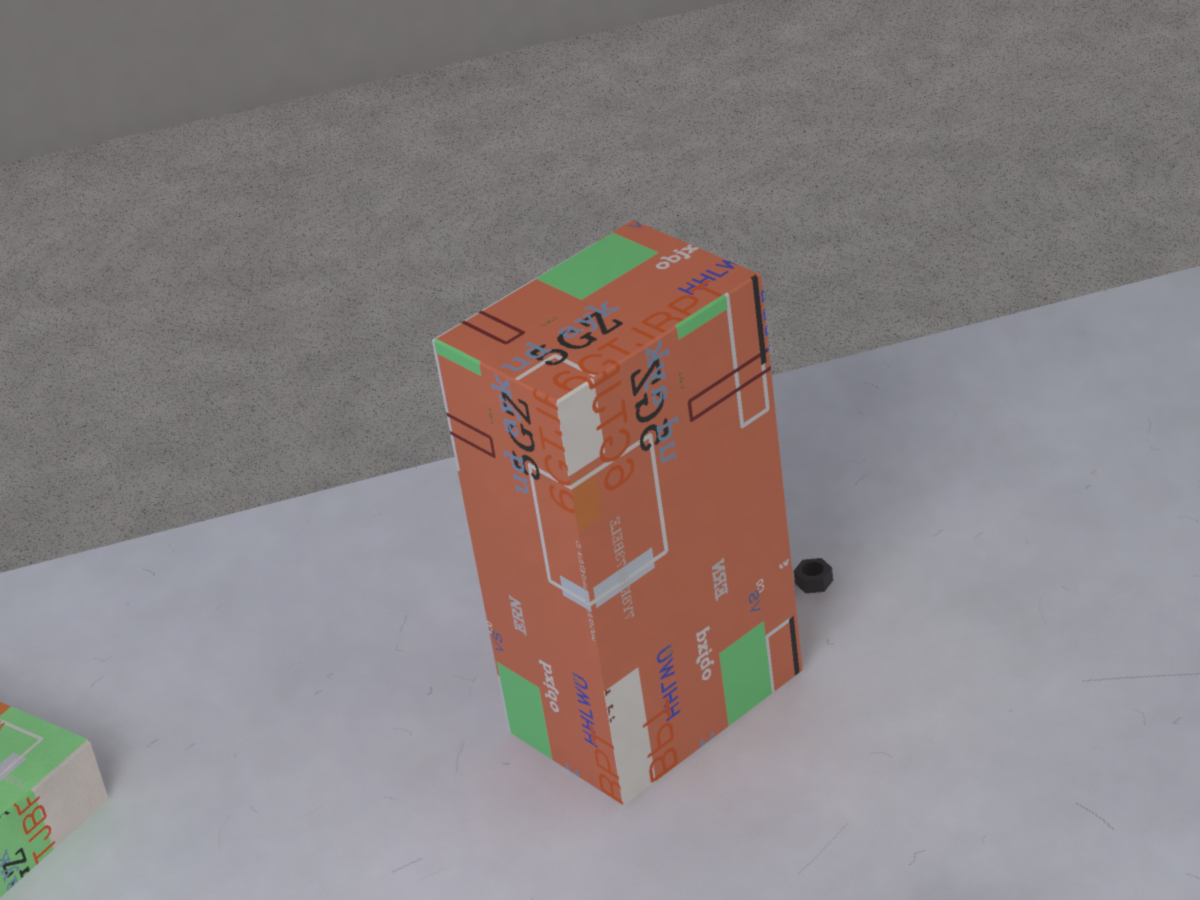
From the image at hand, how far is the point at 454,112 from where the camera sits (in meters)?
3.17

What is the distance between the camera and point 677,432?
33.06 inches

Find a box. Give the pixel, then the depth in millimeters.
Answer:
[625, 503], 834 millimeters

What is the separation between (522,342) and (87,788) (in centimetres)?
24.3

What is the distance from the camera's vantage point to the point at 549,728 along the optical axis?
90.6 centimetres

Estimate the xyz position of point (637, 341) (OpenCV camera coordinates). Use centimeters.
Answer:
(1.2, -3.5, 81.6)

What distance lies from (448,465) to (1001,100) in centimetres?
206.5

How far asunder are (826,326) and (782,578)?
5.855ft

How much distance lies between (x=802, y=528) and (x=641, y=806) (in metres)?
0.16

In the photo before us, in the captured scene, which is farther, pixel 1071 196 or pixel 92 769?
pixel 1071 196

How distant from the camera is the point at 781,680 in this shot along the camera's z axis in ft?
3.06

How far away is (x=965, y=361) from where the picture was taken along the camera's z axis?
1089mm

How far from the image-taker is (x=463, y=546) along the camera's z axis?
1028mm

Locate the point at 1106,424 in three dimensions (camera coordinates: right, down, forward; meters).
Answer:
(0.206, -0.010, 1.040)

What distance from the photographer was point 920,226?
281.6cm

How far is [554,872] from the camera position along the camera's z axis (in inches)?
34.32

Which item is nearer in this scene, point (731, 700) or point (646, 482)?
point (646, 482)
